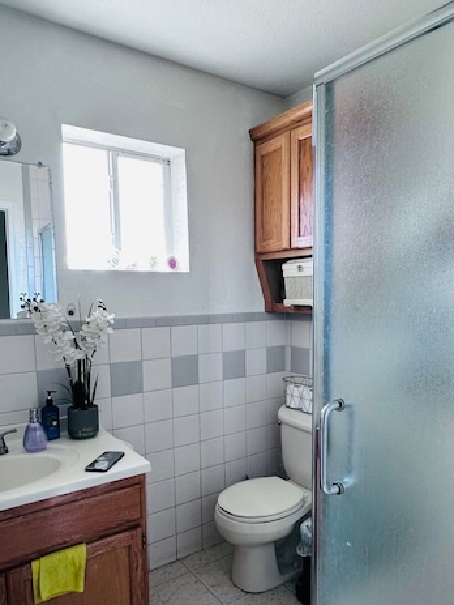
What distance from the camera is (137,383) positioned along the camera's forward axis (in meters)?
2.07

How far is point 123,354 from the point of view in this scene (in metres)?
2.03

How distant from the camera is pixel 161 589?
197cm

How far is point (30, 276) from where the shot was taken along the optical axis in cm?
181

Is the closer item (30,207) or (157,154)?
(30,207)

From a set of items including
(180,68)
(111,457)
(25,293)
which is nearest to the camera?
(111,457)

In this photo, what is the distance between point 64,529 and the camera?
1.35 metres

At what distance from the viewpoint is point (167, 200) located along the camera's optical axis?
2302mm

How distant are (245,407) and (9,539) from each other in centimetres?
137

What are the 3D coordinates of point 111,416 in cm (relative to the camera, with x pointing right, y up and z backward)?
(-51, -51, -199)

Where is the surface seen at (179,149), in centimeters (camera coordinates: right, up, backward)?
(-22, 70, -221)

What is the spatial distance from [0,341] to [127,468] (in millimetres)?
716

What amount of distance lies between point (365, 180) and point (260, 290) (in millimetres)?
1478

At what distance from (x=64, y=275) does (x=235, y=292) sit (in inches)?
34.2

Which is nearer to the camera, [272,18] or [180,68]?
[272,18]

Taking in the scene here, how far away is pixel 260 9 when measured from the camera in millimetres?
1768

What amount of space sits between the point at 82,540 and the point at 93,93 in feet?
5.56

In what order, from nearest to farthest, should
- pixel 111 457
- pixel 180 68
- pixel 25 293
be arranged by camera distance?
pixel 111 457, pixel 25 293, pixel 180 68

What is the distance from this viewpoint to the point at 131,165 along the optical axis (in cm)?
222

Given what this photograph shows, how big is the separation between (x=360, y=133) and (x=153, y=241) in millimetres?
1391

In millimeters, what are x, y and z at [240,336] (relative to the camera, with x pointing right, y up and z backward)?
(76, -194, -2405)

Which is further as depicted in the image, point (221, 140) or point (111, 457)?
point (221, 140)

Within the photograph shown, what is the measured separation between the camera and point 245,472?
241 centimetres
